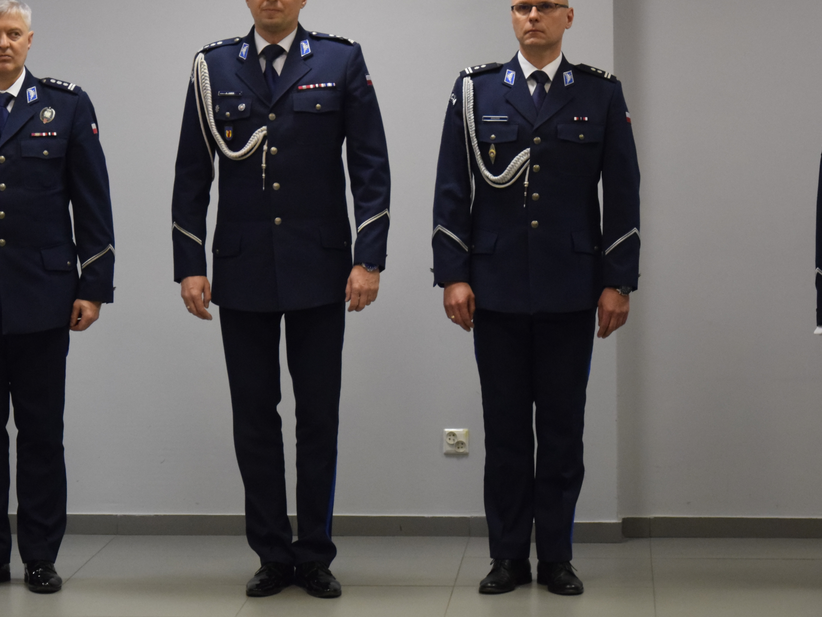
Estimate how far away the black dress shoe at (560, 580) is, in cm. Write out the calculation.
Opposite edges: (536, 580), (581, 580)
Real size across the line of sight ≈ 13.4 cm
Apparent size = 581 - 536 = 45 px
Focal length ≈ 3150 px
Distance from the camera = focal length · real size / apparent size = 3150 · 13.4 / 45 = 938.0 cm
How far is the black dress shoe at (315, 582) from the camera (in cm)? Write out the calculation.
Opposite edges: (294, 583), (340, 583)
Real size across the line of sight ≈ 13.9 cm
Apparent size = 340 - 294 = 46 px
Distance from the camera = focal length · real size / apparent size = 3150 · 13.9 / 46 = 951.8 cm
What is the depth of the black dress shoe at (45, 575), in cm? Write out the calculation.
Opposite edges: (23, 579), (62, 579)
Real size across the line of sight ≈ 11.8 cm
Apparent size = 62 - 23 = 39 px
Distance from the camera = focal length · real size / apparent size = 3150 · 11.8 / 39 = 953.1 cm
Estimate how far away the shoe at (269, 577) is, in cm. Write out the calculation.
Opposite edges: (247, 581), (293, 581)
Real size across the line of sight ≈ 13.8 cm
Apparent size = 293 - 247 = 46 px
Distance from the camera = focal length · real size / apparent size = 3150 · 13.8 / 46 = 945.0 cm
